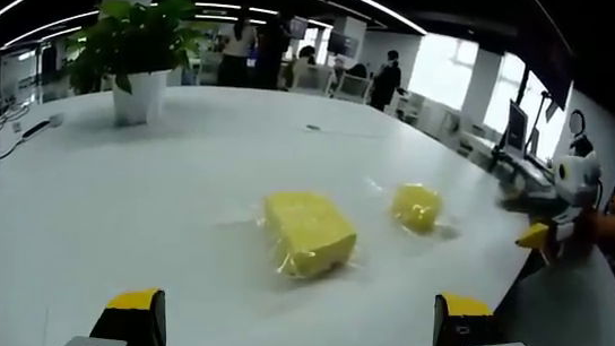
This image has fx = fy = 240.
**Question:** Measure the width of the rectangular block at pixel (309, 233) from the image.
**Answer:** ~76 mm

**Question:** From the camera, how far is the rounder block at pixel (416, 207)?
**Answer:** ~313 mm

**Question:** Out of the white round table at pixel (96, 216) and the potted plant at pixel (136, 58), which is closer in?
**Answer:** the white round table

**Question:** Next, the distance between the rounder block at pixel (416, 207) and the rectangular block at pixel (309, 233).
**Answer:** ~185 mm

